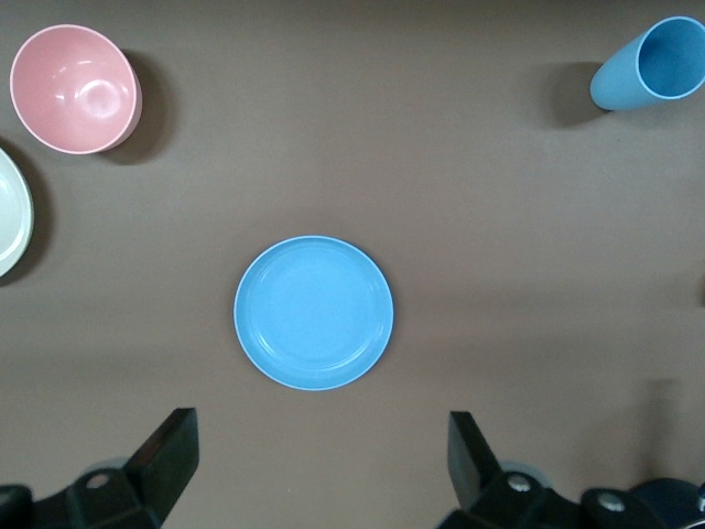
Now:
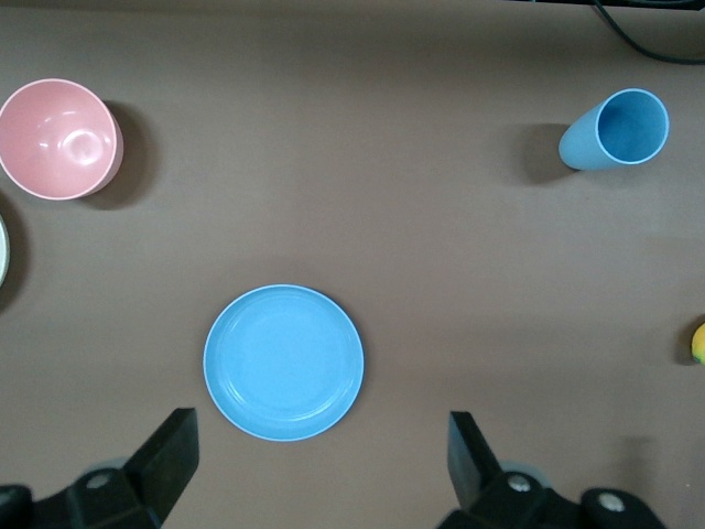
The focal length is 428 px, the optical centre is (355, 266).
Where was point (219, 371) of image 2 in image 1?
[249, 324]
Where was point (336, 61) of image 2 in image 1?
[358, 0]
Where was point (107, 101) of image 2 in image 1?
[122, 49]
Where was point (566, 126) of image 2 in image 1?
[599, 63]
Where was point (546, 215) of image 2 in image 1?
[576, 159]
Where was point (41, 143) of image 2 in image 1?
[57, 95]
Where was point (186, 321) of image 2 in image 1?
[214, 275]
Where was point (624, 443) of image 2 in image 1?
[647, 385]
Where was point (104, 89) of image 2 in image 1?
[117, 37]
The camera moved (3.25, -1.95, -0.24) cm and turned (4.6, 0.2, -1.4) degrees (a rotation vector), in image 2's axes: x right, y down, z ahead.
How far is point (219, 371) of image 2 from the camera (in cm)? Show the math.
In image 1: (249, 324)
Lens distortion: small
Without the rotation = (249, 324) rotated by (-4.6, -0.2, 1.4) degrees = (244, 357)
Shift in x = 244 - 219 = 25 px
Pixels from centre = 244 - 355 = -111 px
Depth = (focal length × move right - pixels from centre × move ahead) / shift = (428 × 3.25 - (-111) × (-0.24)) / 25 = (1391 - 26.64) / 25 = 1364.36 / 25 = 54.6 cm
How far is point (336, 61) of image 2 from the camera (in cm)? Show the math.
In image 1: (358, 0)
Lens distortion: small
Without the rotation = (358, 0) rotated by (-4.6, -0.2, 1.4) degrees = (362, 46)
Shift in x = 362 - 336 = 26 px
Pixels from centre = 362 - 355 = 7 px
Depth = (focal length × move right - pixels from centre × move ahead) / shift = (428 × 3.25 - 7 × (-0.24)) / 26 = (1391 - (-1.68)) / 26 = 1392.68 / 26 = 53.6 cm
